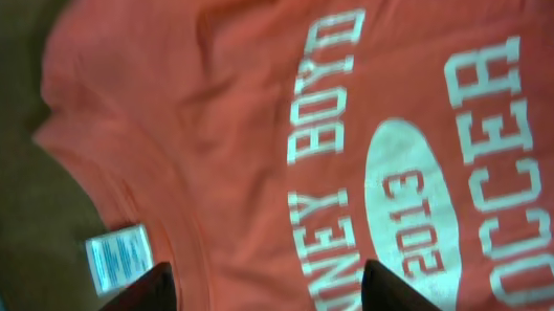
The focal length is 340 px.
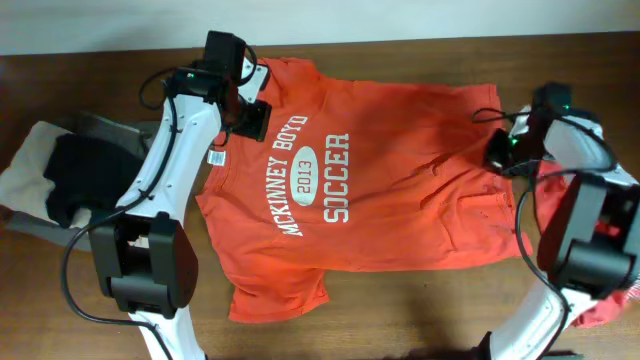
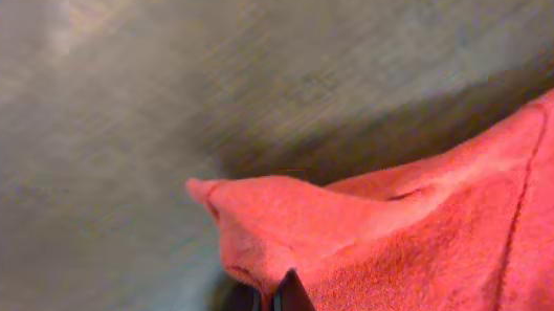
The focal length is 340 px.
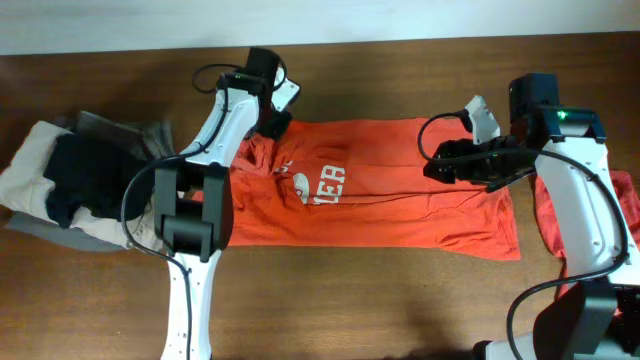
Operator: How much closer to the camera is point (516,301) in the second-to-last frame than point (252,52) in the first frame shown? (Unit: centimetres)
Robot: 12.7
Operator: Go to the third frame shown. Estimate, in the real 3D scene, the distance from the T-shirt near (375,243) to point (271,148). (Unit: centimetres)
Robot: 4.0
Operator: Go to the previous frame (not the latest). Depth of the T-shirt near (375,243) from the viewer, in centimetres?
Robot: 9.7
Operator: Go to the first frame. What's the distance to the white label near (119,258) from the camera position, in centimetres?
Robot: 22.8
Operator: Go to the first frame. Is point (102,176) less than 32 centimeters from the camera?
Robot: yes
